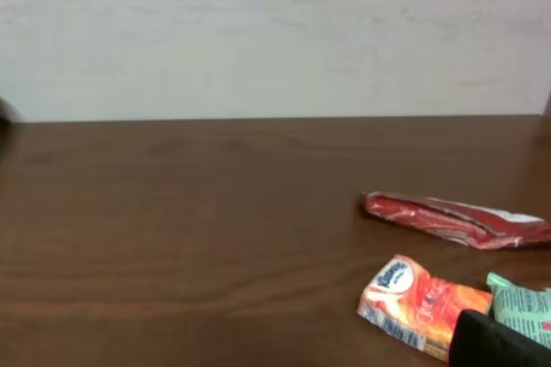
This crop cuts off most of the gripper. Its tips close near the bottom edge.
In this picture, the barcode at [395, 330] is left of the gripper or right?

right

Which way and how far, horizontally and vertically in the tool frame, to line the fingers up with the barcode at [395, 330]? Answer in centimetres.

12.1 centimetres to the right, 14.3 centimetres down

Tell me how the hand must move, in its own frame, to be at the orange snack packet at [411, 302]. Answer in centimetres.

13.1 centimetres to the right, 12.6 centimetres down, 17.6 centimetres forward

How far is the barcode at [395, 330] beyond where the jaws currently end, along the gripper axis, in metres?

0.169 metres

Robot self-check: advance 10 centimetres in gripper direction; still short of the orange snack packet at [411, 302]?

yes

